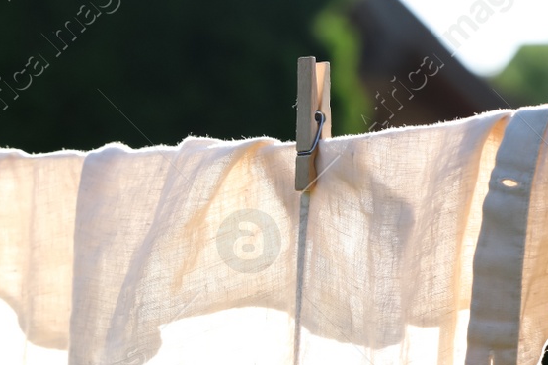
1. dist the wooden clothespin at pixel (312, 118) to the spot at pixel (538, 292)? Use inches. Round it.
~6 in
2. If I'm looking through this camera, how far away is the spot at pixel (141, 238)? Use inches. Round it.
~39 in
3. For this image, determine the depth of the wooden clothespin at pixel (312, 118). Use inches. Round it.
~37 in
